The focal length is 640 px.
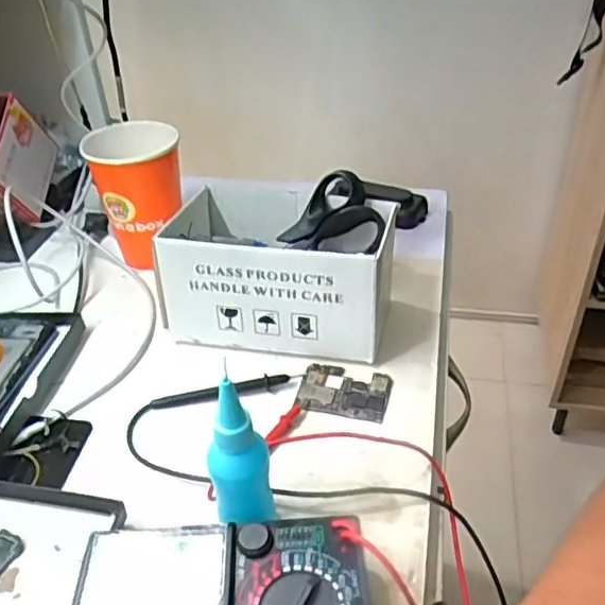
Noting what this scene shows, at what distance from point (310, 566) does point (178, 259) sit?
0.261 metres

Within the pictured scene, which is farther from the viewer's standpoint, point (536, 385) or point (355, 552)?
point (536, 385)

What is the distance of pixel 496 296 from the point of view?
1.642 m

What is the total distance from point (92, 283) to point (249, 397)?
23.6cm

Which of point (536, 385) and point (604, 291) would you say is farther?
point (536, 385)

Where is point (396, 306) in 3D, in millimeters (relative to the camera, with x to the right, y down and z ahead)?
(86, 3, 593)

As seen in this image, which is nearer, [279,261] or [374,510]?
[374,510]

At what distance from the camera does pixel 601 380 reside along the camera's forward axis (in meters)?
1.323

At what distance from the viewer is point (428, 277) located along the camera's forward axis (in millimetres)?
604

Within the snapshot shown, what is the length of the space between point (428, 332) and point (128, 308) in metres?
0.267

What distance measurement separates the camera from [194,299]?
1.709 ft

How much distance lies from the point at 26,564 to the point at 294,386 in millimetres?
216

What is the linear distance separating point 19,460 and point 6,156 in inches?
12.84

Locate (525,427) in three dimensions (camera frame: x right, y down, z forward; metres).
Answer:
(0.476, 0.266, 1.373)

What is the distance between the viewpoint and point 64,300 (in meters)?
0.598

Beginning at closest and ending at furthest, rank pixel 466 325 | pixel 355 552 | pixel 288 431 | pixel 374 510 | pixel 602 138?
pixel 355 552 < pixel 374 510 < pixel 288 431 < pixel 602 138 < pixel 466 325

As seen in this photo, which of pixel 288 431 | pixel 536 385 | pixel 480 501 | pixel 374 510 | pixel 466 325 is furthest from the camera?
pixel 466 325

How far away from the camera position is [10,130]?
25.19 inches

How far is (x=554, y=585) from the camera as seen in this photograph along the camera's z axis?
29.3 centimetres

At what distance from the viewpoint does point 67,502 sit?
0.407 meters

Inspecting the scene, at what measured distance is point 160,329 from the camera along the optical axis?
1.831ft

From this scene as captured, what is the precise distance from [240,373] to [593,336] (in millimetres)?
946

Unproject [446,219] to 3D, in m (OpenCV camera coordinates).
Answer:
(0.154, -0.089, 0.691)
